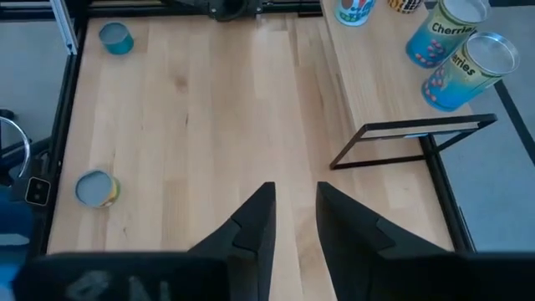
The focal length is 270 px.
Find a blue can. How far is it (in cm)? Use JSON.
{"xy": [114, 34], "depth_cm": 58.1}
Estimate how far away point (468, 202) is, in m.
1.414
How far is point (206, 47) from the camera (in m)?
0.623
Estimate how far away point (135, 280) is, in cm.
3.3
